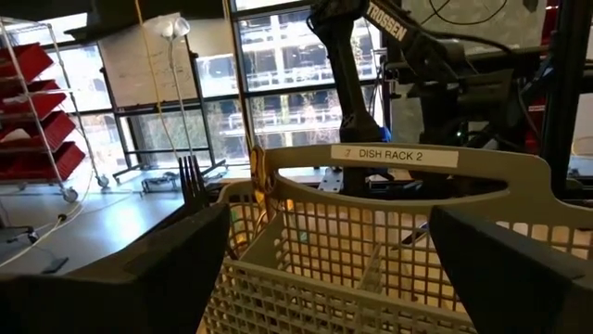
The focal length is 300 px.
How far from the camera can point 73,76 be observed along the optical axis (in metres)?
3.509

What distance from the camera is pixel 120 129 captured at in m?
3.662

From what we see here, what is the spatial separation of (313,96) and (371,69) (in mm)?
668

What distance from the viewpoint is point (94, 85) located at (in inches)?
138.67

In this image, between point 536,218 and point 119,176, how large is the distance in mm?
4265

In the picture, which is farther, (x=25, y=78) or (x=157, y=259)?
(x=25, y=78)

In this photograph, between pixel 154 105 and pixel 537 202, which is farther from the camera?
pixel 154 105

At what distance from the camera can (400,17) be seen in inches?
19.60

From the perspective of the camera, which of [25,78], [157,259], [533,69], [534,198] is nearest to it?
[157,259]

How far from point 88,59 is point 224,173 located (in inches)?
80.33

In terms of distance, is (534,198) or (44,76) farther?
(44,76)

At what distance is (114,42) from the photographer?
10.905 ft

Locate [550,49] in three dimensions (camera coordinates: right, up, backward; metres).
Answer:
(0.436, 0.208, -0.513)

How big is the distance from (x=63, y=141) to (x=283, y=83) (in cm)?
255.0

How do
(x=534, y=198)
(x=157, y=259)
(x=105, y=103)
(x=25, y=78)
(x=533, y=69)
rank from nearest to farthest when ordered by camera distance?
(x=157, y=259), (x=534, y=198), (x=533, y=69), (x=25, y=78), (x=105, y=103)

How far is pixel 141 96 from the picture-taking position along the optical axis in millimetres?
3509

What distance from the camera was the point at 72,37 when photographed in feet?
10.834

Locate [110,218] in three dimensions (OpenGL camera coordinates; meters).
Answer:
(-1.754, -0.452, -2.767)

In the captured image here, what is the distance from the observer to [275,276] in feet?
0.749

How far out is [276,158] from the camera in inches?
10.92

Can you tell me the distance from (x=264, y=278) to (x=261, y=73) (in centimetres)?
329.4

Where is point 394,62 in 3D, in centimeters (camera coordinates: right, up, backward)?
(31.6, 35.6, -99.1)

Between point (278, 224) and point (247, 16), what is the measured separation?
10.922 feet
